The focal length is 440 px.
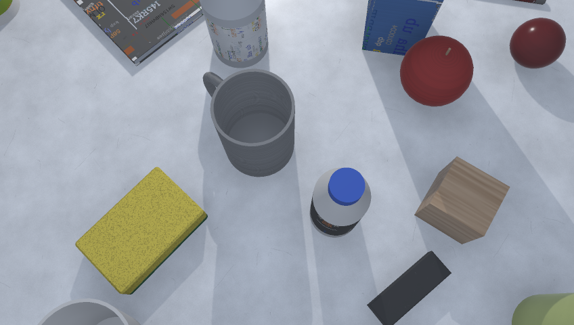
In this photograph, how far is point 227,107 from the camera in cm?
46.4

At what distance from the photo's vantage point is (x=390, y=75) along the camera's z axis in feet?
1.750

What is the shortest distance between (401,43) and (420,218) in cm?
20.3

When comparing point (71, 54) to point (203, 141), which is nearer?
point (203, 141)

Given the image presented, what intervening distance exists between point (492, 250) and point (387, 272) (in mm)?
114

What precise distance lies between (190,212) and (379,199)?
0.664 feet

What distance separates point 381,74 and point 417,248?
0.208 m

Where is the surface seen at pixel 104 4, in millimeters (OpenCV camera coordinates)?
(-227, -197, 554)

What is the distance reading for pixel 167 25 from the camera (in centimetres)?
54.4

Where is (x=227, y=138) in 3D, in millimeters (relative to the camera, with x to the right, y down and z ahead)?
(-54, -22, 403)

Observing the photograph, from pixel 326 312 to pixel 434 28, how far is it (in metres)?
0.364

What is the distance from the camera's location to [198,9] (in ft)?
1.807

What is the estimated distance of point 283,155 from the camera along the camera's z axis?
1.509 feet

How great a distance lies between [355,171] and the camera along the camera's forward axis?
37.2 cm

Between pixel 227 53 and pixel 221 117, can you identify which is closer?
pixel 221 117

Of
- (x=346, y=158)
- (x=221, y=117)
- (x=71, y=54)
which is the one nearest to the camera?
(x=221, y=117)

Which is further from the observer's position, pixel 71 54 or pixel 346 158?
pixel 71 54

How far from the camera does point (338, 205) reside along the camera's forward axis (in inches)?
14.99

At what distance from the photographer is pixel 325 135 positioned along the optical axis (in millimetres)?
510

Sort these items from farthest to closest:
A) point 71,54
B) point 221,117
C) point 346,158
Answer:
1. point 71,54
2. point 346,158
3. point 221,117

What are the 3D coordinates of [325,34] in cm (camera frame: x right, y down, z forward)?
(4.8, -15.8, 55.1)

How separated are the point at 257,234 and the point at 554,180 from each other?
332 mm

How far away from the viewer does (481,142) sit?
0.506m
